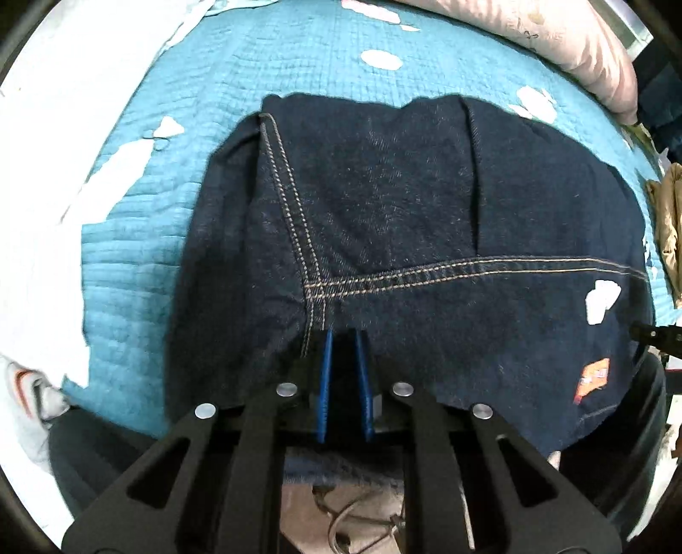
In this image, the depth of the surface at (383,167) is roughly 0.138 m.
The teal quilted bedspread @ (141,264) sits 0.168 m from the camera.
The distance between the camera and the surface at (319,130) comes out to 0.139 m.
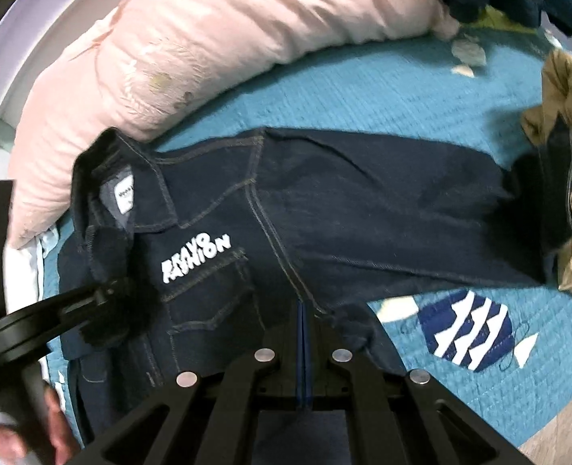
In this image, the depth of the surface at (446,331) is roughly 0.161 m.
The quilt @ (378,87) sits 0.264 m from the camera.
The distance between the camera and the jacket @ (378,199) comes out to 0.210 m.
